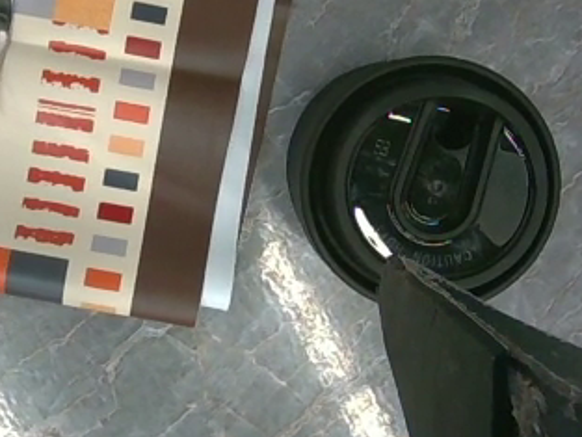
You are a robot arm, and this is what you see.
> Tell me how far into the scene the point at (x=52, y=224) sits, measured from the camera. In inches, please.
The camera is 11.2 in from the point at (x=52, y=224).
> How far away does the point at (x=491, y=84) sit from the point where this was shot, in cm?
25.0 cm from the camera.
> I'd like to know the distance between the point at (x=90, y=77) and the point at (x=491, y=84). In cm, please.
Roughly 15.2 cm in a straight line.
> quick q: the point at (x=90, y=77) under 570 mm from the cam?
yes
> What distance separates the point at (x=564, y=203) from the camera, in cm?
32.8 cm from the camera.
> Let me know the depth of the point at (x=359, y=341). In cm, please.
Its depth is about 32.0 cm.
